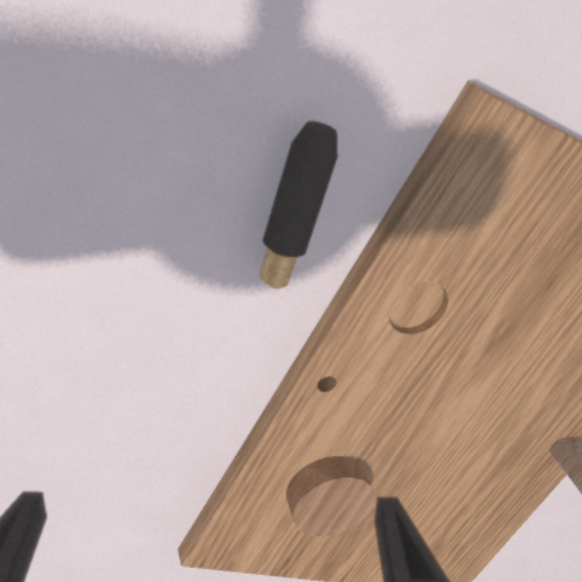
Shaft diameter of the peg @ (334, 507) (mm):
33
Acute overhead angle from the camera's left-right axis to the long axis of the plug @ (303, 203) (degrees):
73
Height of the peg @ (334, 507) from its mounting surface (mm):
11
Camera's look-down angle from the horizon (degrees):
52
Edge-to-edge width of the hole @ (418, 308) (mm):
22
